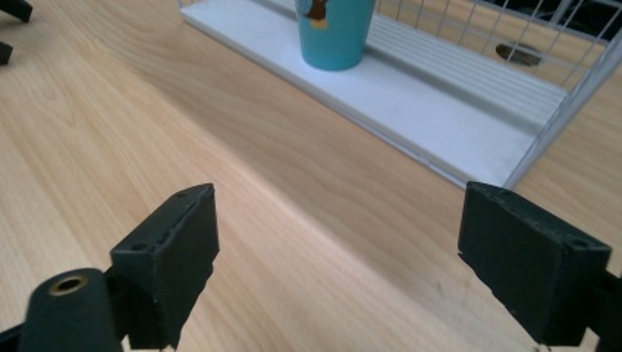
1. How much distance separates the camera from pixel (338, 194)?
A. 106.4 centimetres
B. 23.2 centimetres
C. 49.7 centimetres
B
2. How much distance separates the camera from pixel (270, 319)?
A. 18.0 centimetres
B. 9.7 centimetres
A
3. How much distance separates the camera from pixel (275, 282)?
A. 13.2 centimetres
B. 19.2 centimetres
B
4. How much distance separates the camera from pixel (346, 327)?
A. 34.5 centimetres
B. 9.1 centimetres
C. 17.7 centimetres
C
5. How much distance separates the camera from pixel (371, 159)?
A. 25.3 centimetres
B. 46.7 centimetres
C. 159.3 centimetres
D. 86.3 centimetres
A
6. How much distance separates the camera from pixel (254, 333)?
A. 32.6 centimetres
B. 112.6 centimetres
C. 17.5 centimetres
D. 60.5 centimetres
C
